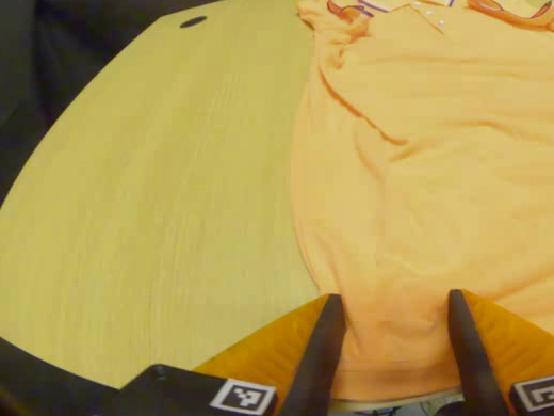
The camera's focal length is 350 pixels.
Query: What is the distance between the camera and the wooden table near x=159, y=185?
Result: 283 millimetres
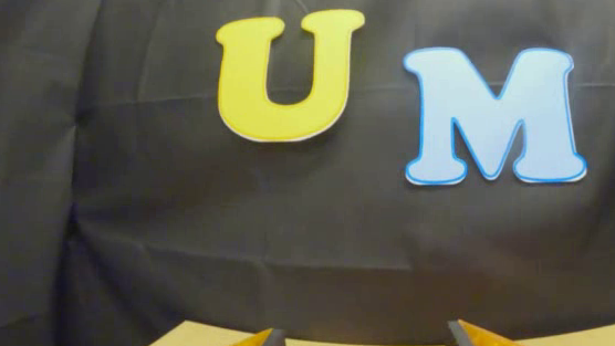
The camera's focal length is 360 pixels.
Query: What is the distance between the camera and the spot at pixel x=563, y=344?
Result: 493 millimetres
